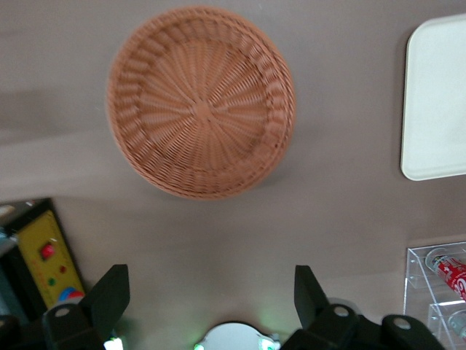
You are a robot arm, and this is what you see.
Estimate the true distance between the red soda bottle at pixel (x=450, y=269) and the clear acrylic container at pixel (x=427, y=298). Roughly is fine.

~14 cm

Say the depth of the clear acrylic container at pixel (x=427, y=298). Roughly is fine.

~62 cm

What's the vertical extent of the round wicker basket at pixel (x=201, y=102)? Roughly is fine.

~6 cm

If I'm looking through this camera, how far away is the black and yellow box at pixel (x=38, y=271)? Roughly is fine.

~49 cm

